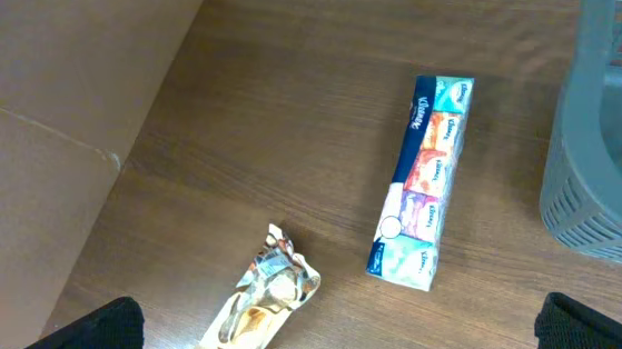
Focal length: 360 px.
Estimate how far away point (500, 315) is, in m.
0.423
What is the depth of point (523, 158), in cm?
47.1
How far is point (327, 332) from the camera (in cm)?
46.2
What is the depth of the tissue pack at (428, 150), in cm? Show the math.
Actual size ≈ 26.6 cm
Edges: (397, 283), (446, 77)
Size in pixels = √((446 - 397)² + (283 - 77)²) = 212 px
Depth = focal length · actual size / size in pixels = 360 · 26.6 / 212 = 45.2 cm
